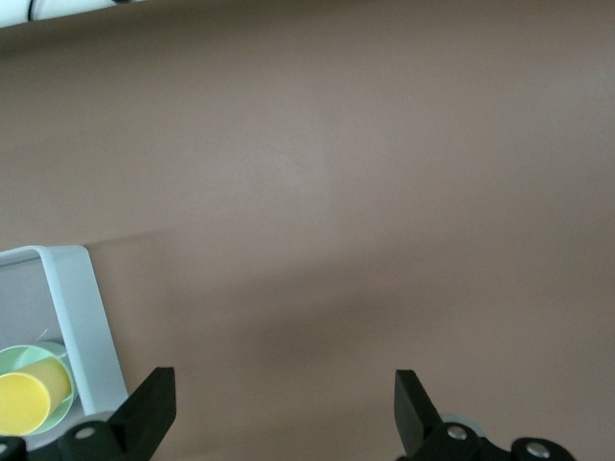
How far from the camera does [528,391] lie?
1.828 feet

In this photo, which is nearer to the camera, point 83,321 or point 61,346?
point 83,321

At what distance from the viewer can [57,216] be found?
1.684 feet

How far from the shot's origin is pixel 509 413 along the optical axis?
0.560 metres

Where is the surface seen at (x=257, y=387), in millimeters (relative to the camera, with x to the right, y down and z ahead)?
(-79, 227, 550)

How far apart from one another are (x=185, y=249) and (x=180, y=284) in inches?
2.05

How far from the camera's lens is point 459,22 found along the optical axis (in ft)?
1.640

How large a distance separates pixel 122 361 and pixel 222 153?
0.333 metres

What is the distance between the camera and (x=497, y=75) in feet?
1.667

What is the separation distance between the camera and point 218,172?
51.4cm

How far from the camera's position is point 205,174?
0.514 m

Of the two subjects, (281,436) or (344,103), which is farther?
(281,436)

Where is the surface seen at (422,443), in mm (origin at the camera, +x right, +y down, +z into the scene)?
(34, 64, 114)

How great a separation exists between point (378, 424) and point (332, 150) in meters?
0.413

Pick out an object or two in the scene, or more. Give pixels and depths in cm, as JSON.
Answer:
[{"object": "cup", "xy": [23, 402], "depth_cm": 41.3}]

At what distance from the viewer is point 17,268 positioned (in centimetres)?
52.0

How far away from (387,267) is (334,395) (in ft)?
0.681

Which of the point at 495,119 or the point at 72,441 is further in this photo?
the point at 495,119
